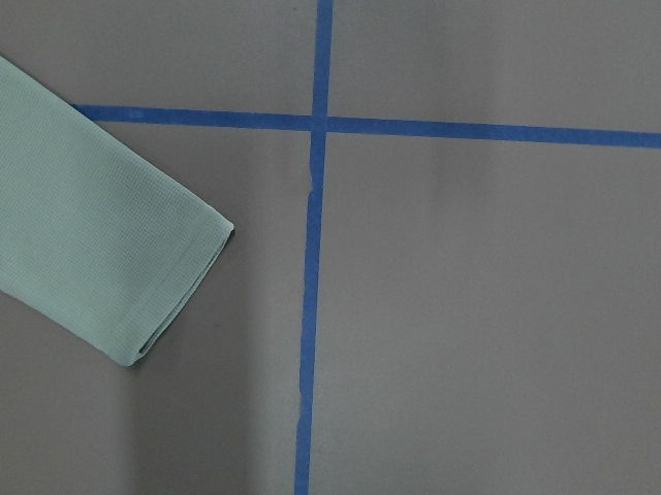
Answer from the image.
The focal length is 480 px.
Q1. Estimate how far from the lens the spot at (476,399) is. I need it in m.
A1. approx. 0.336 meters

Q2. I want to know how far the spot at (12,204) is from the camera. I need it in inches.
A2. approx. 12.6 inches

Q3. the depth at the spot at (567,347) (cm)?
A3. approx. 33.4 centimeters

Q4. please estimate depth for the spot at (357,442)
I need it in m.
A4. approx. 0.338 meters

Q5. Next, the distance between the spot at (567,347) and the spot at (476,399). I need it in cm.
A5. approx. 7.3 centimeters

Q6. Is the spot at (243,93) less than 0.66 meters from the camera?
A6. yes

